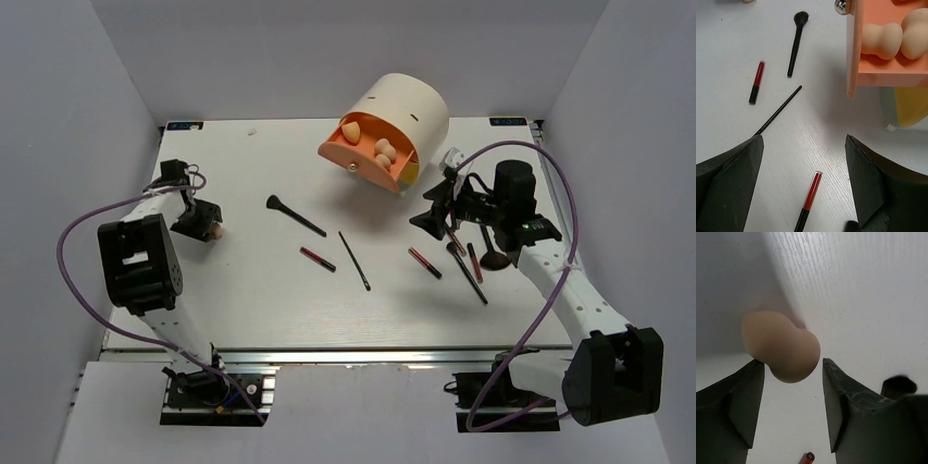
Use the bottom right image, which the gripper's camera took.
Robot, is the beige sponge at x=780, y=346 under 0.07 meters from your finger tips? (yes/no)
yes

